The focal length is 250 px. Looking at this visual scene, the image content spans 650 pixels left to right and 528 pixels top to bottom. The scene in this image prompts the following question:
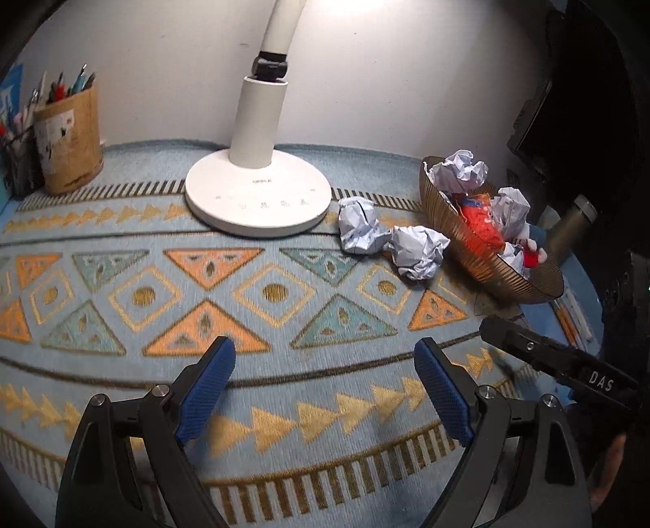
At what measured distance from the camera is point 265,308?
0.174 metres

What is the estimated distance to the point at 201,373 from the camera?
80 mm

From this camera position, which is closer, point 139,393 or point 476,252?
point 139,393

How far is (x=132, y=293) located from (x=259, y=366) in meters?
0.110

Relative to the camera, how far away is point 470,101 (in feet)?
0.971

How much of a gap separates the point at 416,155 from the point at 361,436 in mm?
416

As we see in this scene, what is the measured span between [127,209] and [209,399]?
216 mm

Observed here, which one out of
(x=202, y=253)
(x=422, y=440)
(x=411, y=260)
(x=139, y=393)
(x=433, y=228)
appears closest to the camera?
(x=139, y=393)

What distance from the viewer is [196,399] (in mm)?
70

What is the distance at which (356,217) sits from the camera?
0.725 feet

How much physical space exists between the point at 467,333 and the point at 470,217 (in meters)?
0.127

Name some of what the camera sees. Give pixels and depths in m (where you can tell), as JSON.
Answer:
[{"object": "pen cup", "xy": [69, 138]}, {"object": "white lamp", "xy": [256, 195], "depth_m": 0.226}]

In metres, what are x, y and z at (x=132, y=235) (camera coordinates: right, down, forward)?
(-0.169, -0.032, 0.174)

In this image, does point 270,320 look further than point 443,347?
No

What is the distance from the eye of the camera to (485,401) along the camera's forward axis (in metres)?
0.061

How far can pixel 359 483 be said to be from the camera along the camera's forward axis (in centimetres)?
11.0

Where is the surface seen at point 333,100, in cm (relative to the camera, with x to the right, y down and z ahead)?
(1.6, -23.1, 28.1)

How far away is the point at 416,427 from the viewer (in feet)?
0.470
